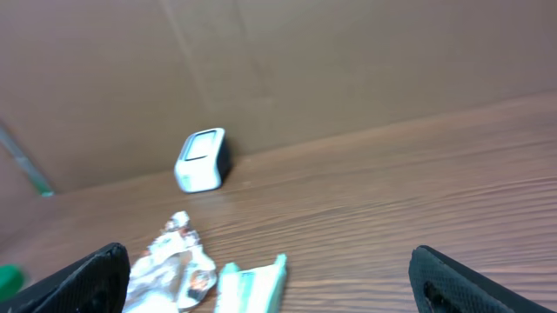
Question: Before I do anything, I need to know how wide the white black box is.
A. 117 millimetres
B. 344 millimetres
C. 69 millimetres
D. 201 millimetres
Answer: A

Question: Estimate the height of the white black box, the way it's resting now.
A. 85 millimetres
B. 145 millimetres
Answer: A

